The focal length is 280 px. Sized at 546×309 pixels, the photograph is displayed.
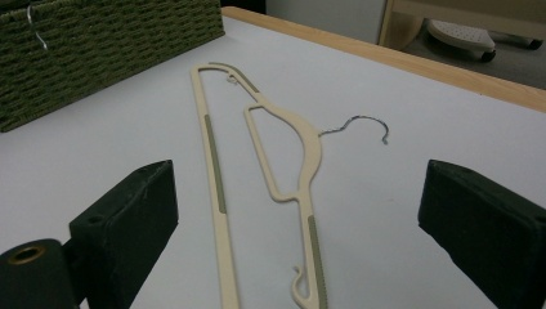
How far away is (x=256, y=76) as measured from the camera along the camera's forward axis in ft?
1.358

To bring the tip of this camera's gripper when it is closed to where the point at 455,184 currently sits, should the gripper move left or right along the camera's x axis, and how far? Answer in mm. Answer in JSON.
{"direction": "right", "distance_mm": 44}

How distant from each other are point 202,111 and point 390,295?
11.05 inches

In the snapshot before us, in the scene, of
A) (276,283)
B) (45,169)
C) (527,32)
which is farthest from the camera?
(527,32)

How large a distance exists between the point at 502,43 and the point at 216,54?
2.005 m

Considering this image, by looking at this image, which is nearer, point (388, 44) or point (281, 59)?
point (281, 59)

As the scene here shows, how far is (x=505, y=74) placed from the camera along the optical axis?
57.68 inches

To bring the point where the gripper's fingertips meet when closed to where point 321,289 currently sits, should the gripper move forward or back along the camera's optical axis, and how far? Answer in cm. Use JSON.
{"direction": "forward", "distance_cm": 8.5}

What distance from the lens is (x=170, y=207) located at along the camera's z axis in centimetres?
8.8

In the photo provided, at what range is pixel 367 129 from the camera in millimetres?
317

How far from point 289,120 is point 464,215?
0.869 ft

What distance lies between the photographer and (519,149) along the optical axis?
0.280 m

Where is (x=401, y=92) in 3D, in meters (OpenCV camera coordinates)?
(0.168, -0.081, 0.363)

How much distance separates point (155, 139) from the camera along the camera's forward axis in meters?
0.326

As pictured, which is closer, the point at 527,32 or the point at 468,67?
the point at 527,32

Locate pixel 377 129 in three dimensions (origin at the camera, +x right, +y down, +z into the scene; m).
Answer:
(0.119, -0.028, 0.316)

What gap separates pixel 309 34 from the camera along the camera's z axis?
554 millimetres

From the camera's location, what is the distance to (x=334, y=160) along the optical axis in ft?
0.940

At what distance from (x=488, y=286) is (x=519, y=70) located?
6.409 ft

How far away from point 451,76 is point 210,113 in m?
0.360

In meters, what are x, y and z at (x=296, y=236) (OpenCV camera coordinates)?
(0.020, 0.067, 0.230)

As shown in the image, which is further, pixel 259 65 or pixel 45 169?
pixel 259 65

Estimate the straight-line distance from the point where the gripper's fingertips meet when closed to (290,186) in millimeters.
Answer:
156

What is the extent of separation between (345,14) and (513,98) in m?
1.295

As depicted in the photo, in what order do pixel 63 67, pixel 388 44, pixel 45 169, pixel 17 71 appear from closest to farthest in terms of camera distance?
pixel 45 169, pixel 17 71, pixel 63 67, pixel 388 44

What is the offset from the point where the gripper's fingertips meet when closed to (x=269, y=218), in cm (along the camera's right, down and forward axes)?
(-1.1, 4.9, 13.1)

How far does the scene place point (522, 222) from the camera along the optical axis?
2.45 inches
